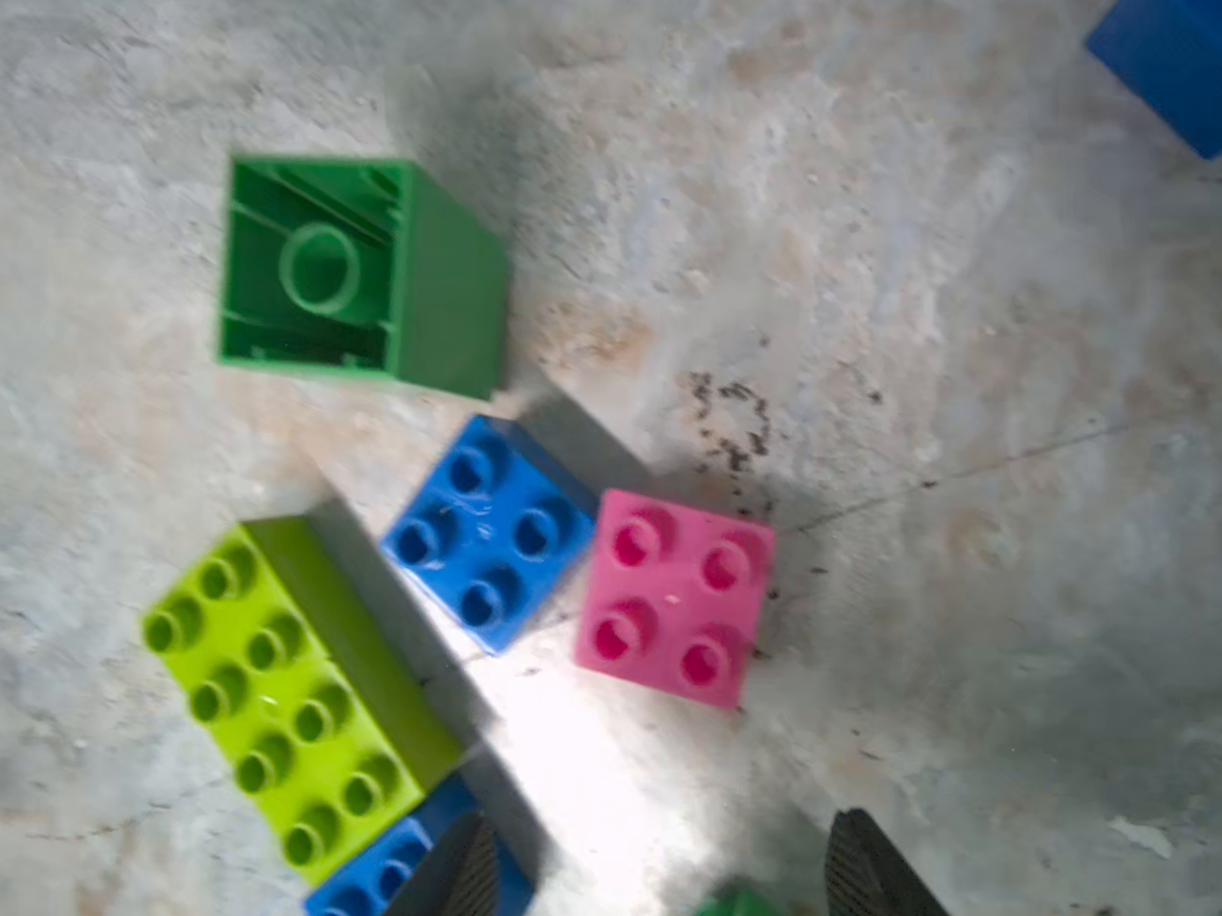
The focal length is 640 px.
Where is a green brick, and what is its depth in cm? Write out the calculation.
Pixel: (333, 738)
Endpoints: (207, 557), (388, 827)
Apparent size = √((388 - 207)² + (827 - 557)²) = 325 px
True size ≈ 6.2 cm
Distance = focal length · true size / apparent size = 640 · 6.2 / 325 = 12.2 cm
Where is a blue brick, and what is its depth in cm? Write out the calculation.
Pixel: (498, 523)
Endpoints: (428, 478), (557, 582)
Apparent size = √((557 - 428)² + (582 - 478)²) = 166 px
True size ≈ 3.1 cm
Distance = focal length · true size / apparent size = 640 · 3.1 / 166 = 12.0 cm
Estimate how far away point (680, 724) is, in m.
0.137
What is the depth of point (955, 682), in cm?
12.8
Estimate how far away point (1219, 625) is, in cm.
12.2
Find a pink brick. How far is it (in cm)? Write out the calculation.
Pixel: (676, 563)
Endpoints: (650, 686), (692, 509)
Apparent size = √((692 - 650)² + (686 - 509)²) = 182 px
True size ≈ 3.2 cm
Distance = focal length · true size / apparent size = 640 · 3.2 / 182 = 11.3 cm
